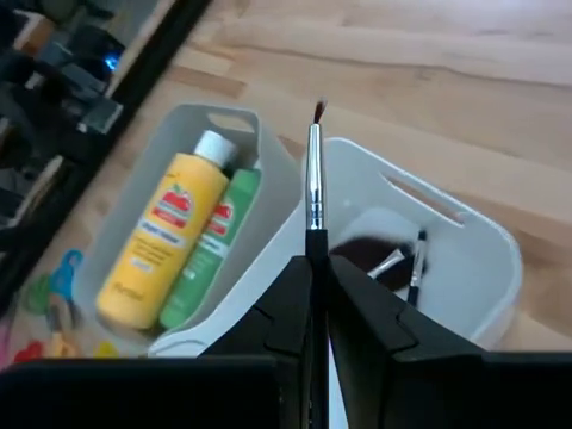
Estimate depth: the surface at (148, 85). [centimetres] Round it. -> 58 cm
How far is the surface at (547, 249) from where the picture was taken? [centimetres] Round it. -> 22 cm
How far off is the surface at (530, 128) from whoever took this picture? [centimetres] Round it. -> 25 cm
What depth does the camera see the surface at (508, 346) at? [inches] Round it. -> 8 in
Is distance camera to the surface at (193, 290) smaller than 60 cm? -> Yes
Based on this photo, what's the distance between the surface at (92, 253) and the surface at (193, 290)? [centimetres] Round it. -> 11 cm
